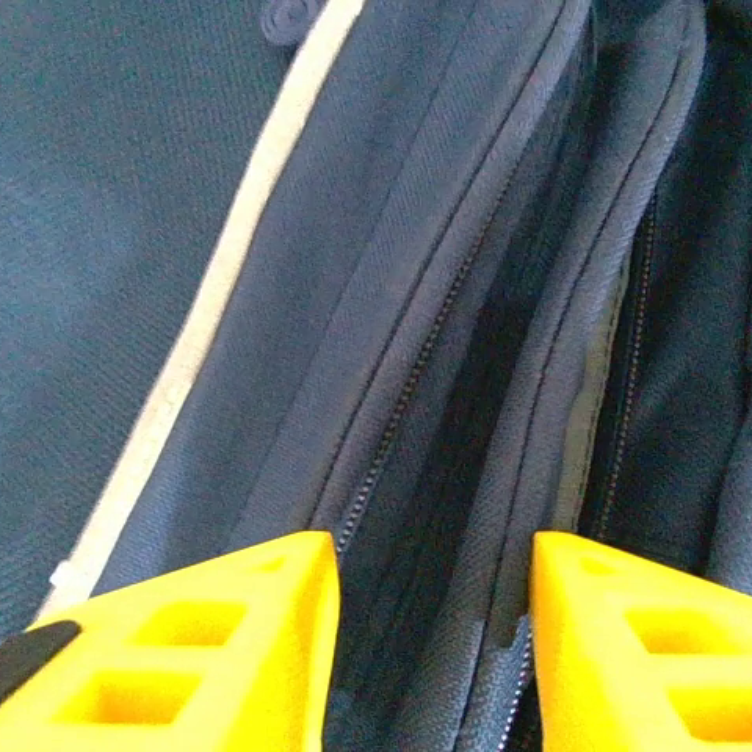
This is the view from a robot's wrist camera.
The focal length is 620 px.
Q: In the tool frame, what's the up/down move from the current aim to the bag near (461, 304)?
A: Target offset 2.9 cm up.
Q: Is the gripper going to be short of the bag even after moving 6 cm in the direction it points? (yes/no)
A: no
Q: Which way is the bag from the fingertips, left or right, and how far?
A: Roughly 0.5 cm right.
